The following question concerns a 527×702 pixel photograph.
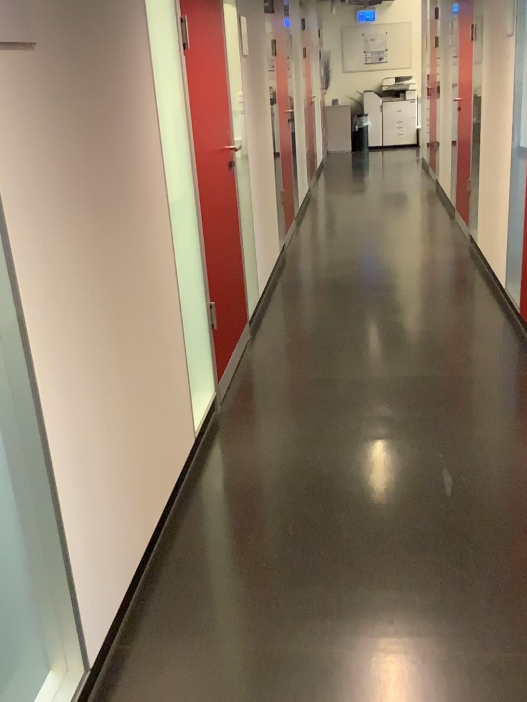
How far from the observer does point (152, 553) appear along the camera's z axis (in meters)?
2.41

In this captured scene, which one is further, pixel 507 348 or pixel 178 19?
pixel 507 348

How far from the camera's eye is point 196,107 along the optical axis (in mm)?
3345

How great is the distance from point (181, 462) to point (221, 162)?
1629 mm

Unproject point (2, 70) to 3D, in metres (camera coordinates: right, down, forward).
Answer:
(-0.50, -0.54, 1.51)

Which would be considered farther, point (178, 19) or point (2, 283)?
point (178, 19)

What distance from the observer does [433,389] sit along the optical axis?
140 inches

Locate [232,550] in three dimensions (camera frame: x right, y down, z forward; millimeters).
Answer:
(-97, 632, 2468)

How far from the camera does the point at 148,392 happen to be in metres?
2.40

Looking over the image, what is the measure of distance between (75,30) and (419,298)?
11.0 feet

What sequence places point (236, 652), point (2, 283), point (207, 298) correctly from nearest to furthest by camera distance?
point (2, 283) → point (236, 652) → point (207, 298)

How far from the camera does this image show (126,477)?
2.21 meters

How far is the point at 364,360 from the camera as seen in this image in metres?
3.97

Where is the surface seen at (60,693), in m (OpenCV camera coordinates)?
(-0.47, 0.80, 1.82)

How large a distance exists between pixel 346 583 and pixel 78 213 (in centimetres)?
128

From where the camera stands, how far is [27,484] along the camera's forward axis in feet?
5.53

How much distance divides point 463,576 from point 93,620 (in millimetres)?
1047

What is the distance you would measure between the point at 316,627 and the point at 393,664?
0.80ft

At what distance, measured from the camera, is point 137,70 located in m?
2.40

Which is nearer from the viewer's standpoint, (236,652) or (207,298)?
(236,652)

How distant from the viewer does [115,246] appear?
2.15 m

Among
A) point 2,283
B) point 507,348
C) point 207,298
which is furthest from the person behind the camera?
point 507,348

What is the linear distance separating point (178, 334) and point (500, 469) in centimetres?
127
